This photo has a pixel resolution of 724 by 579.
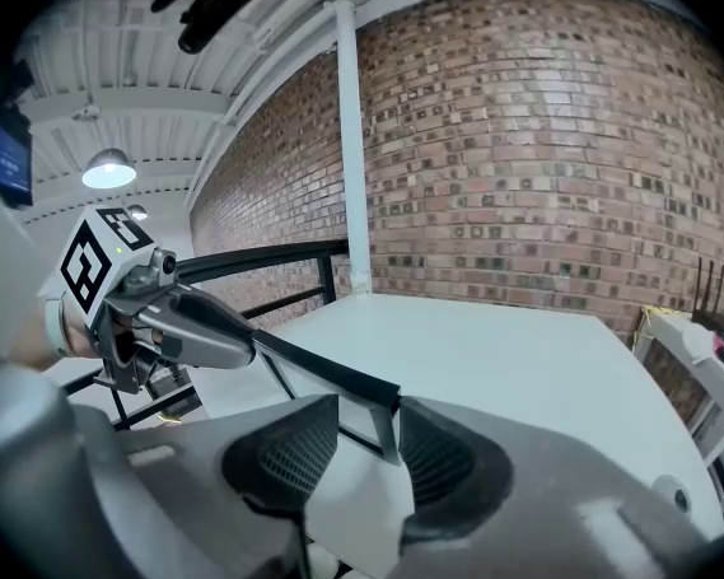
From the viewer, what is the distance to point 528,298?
609 mm

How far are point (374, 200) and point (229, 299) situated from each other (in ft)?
9.033

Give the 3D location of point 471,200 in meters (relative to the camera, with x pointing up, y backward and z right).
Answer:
(0.353, -0.661, 0.424)

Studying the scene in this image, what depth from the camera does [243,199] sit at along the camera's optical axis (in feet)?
5.559

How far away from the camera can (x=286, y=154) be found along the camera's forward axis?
3.917 feet

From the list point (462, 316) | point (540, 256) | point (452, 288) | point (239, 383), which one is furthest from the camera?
point (452, 288)

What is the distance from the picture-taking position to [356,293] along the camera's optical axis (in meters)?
0.694

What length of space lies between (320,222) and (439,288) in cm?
80.1

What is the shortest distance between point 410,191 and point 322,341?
73.7 cm

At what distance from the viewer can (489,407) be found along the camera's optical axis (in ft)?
0.607

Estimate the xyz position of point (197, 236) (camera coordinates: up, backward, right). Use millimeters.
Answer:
(1127, -3245, -3354)

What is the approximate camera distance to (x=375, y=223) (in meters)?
0.934

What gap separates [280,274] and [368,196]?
101.7 centimetres

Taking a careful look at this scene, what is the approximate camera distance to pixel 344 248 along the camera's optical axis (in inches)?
40.55

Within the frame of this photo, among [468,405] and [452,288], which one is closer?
[468,405]

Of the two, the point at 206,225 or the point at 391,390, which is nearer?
the point at 391,390

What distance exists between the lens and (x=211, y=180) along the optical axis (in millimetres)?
2222

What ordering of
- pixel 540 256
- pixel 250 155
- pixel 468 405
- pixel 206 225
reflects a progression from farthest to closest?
pixel 206 225
pixel 250 155
pixel 540 256
pixel 468 405

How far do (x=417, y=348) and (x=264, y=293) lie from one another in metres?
1.848

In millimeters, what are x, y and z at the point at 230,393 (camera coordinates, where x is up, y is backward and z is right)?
(-156, -240, -201)

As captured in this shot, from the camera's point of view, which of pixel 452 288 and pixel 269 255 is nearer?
pixel 269 255

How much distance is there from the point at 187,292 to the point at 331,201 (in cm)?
103.6

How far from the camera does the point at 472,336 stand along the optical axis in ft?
1.154
